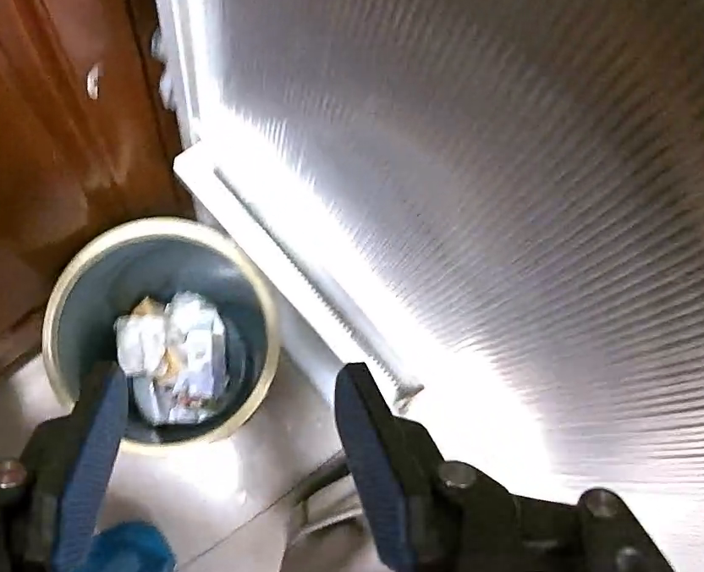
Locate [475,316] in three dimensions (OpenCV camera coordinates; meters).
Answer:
(0.059, 0.015, 0.241)

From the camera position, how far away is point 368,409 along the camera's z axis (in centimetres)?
10.1

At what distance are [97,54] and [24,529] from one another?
1.060 feet

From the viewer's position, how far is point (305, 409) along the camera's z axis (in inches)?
27.65

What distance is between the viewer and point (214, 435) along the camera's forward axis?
1.487 ft

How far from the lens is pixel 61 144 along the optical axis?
34.0 centimetres

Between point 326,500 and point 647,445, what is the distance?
1.358 feet

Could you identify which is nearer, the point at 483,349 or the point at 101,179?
the point at 483,349

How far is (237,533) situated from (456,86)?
65.5 cm

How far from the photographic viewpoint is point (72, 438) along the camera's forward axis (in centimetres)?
7.8

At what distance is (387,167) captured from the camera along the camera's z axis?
21.8 centimetres

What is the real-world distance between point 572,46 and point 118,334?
0.617 m

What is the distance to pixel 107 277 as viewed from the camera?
0.528 meters

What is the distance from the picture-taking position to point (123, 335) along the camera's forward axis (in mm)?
597

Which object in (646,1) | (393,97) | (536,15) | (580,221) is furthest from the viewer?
(393,97)

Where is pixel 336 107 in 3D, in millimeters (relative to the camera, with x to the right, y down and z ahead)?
(-5, -76, 213)

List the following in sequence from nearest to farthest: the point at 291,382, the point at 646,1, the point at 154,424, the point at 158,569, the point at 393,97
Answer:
the point at 646,1, the point at 393,97, the point at 158,569, the point at 154,424, the point at 291,382

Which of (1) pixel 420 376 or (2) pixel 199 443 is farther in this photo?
(2) pixel 199 443

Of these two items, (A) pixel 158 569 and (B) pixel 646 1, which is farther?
(A) pixel 158 569

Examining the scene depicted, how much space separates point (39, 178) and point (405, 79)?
12.78 inches

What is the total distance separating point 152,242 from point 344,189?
0.327 m

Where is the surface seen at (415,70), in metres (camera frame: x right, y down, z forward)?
(0.023, -0.069, 0.159)

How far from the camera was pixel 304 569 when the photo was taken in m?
0.420
